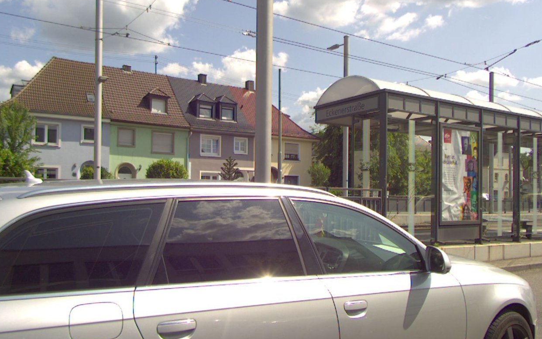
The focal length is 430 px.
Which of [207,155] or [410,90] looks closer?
[410,90]

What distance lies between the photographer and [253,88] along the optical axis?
6.41 meters

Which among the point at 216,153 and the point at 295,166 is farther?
the point at 295,166

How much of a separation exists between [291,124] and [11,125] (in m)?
24.6

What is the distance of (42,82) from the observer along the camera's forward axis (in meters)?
29.3

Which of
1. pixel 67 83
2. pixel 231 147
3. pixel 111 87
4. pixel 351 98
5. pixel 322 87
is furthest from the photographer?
pixel 231 147

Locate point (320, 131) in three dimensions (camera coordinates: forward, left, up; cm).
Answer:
(4116, -460, 336)

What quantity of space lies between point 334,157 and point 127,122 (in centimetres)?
1880

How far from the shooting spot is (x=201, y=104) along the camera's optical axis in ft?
118

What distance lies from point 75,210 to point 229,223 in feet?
4.55

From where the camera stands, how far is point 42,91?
28620mm

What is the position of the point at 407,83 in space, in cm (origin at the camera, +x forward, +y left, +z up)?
(878, -266, 162)

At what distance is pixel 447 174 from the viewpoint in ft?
28.2

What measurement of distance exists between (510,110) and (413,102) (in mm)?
3091

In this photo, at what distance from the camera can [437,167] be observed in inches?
331

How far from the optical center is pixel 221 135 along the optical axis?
116 ft

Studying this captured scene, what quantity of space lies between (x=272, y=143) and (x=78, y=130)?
16528 millimetres

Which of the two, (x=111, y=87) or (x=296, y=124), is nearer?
(x=111, y=87)

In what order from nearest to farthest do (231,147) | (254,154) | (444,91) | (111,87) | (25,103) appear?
(254,154) → (444,91) → (25,103) → (111,87) → (231,147)

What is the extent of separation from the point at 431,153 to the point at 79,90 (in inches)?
1121

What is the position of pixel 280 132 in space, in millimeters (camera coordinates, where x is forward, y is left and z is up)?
(38354, -763, 3130)

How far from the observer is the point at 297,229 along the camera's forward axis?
9.78 feet

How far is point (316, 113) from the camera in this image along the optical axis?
350 inches
